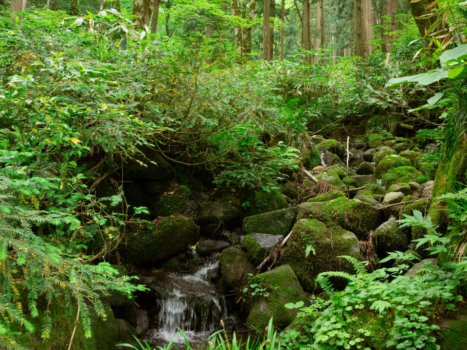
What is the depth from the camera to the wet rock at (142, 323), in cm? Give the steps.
Opposite edges: (140, 308), (140, 335)
Actual size across the line of sight ≈ 39.6 cm
Size in pixels = 335 − 308 = 27 px
Focal length ≈ 330 px
Depth = focal length × actual size / size in pixels = 330 × 39.6 / 27 = 484.0 cm
